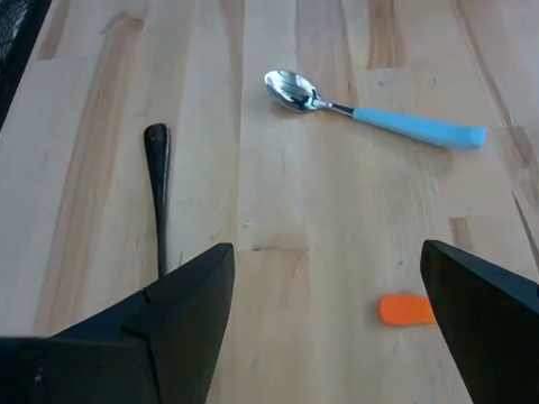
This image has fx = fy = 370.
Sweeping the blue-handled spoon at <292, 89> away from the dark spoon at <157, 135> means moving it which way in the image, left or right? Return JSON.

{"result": "right"}

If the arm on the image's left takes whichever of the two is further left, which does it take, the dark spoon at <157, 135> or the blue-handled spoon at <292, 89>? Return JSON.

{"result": "the dark spoon"}

